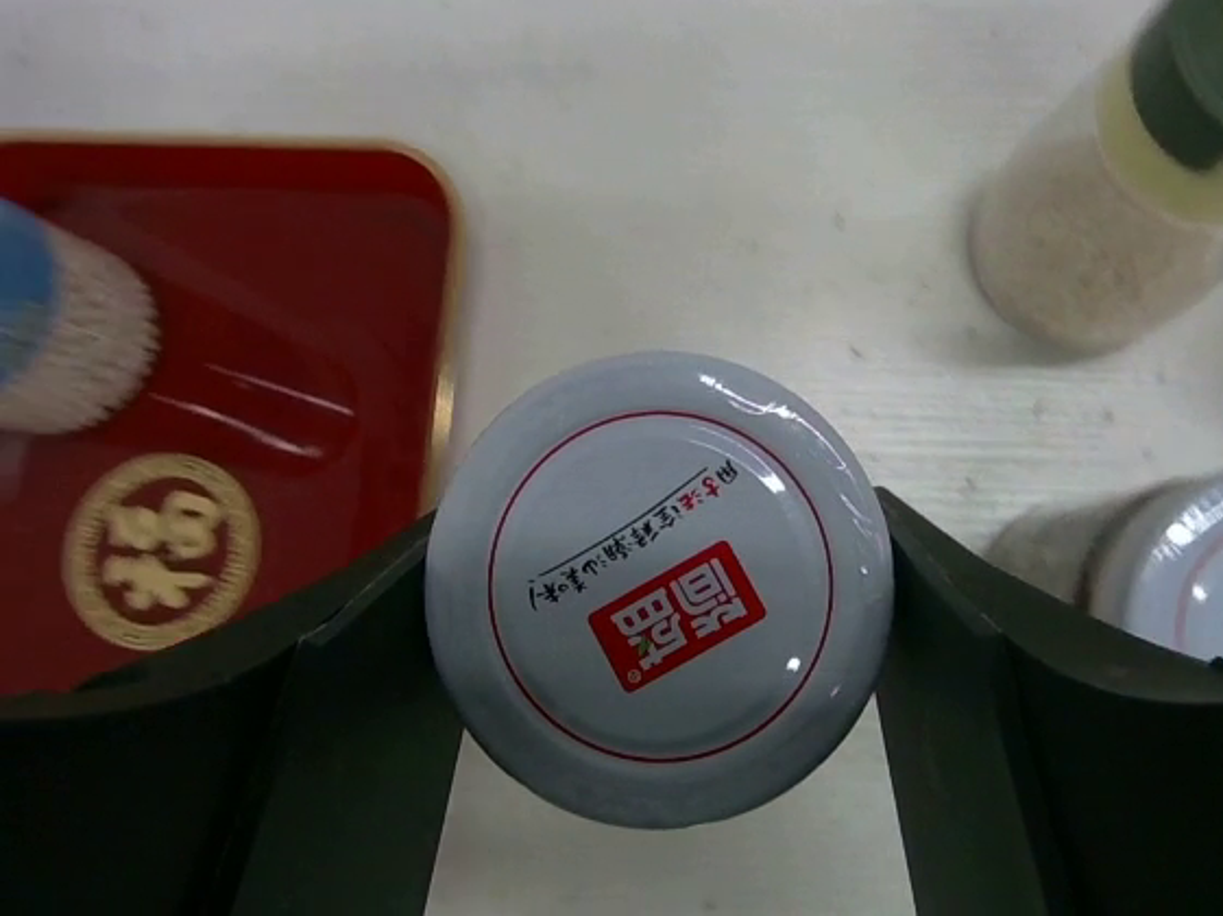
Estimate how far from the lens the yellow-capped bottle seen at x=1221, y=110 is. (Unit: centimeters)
Approximately 14.5 cm.
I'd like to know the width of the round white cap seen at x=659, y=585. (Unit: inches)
Approximately 2.3 in.
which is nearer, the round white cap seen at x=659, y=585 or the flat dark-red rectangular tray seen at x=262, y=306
The round white cap.
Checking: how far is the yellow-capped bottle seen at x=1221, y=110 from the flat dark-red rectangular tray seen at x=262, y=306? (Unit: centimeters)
Approximately 25.0 cm.
